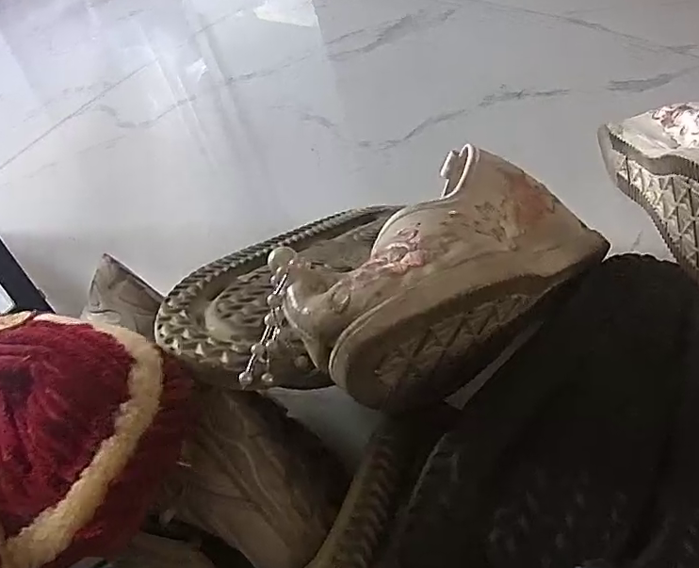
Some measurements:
What's the length of the vector from pixel (660,459) to pixel (35,168)?
A. 29.3 in
B. 42.8 in
A
Straight-line distance, pixel (528,154) to pixel (314,366)?
A. 26.4 in
B. 54.7 in
C. 113.5 in
D. 12.7 in
D
Guess how far pixel (660,459) is from the lens.
A. 19.9 in
B. 9.7 in
B
